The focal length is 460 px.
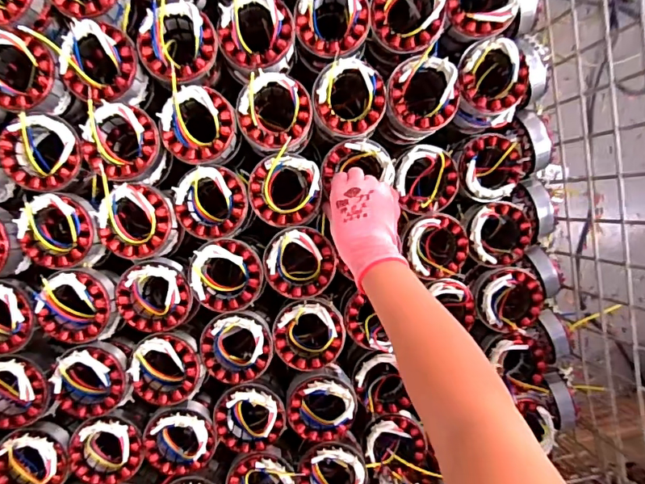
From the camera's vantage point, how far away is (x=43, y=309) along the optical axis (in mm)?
514

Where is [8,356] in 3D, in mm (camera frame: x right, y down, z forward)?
(-363, 133, 506)

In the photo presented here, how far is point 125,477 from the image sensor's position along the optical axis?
0.53 meters

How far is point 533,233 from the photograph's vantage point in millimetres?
630

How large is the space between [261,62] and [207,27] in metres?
0.07

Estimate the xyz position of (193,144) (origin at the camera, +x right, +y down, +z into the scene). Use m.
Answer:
(-0.156, -0.116, 0.549)

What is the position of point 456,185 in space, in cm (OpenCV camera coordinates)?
(17.2, -7.2, 61.0)

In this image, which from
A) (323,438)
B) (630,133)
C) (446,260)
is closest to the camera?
(323,438)

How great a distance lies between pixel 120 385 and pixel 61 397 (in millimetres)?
72

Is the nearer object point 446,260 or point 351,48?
point 351,48

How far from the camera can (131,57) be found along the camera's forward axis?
1.670ft

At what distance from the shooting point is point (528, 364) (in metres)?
0.65

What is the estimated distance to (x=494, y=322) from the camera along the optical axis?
24.12 inches

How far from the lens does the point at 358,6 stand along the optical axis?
532 millimetres

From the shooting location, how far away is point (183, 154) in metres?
0.53

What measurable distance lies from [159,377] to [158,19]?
1.366 feet

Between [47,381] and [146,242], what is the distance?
0.20 meters

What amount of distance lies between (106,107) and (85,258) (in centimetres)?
18.0

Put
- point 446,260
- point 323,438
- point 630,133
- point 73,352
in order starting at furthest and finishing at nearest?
1. point 630,133
2. point 446,260
3. point 323,438
4. point 73,352

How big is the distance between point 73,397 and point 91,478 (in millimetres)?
101

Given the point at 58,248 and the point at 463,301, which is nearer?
the point at 58,248

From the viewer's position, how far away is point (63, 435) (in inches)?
21.42

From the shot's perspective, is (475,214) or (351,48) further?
(475,214)
